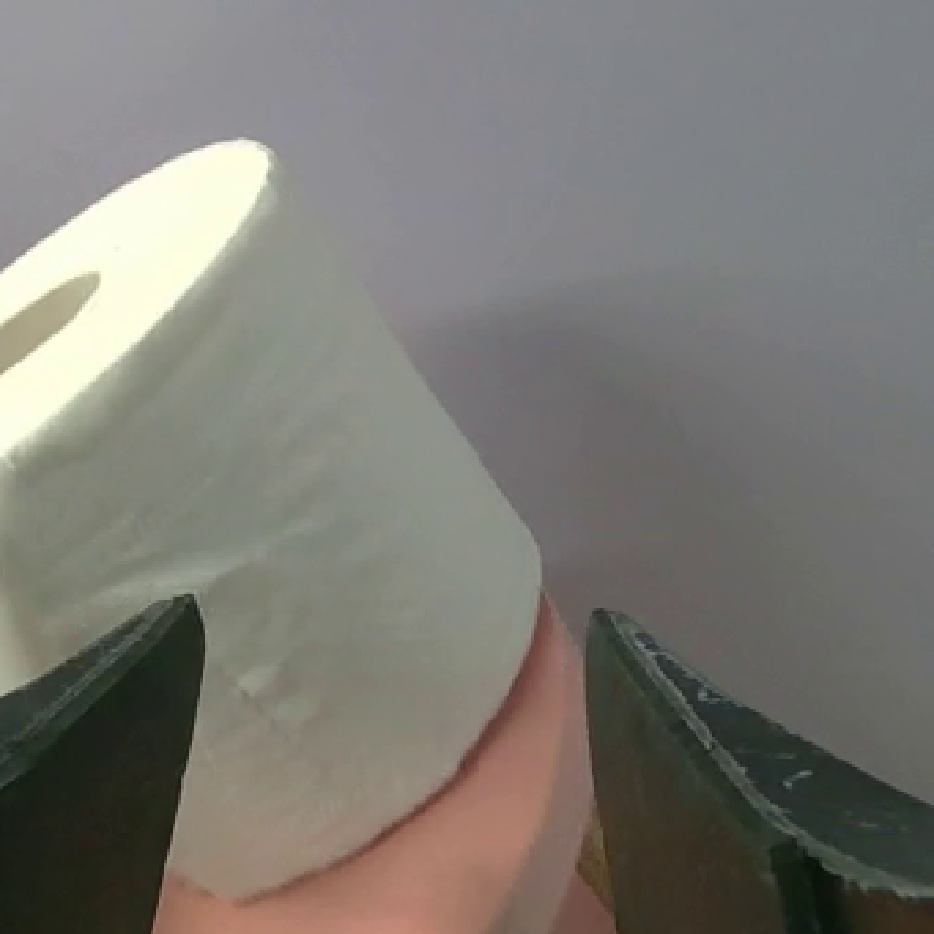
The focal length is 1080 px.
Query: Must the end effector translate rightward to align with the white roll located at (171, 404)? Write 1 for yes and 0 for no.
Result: 0
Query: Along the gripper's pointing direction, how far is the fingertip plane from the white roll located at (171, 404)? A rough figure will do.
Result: 3 cm
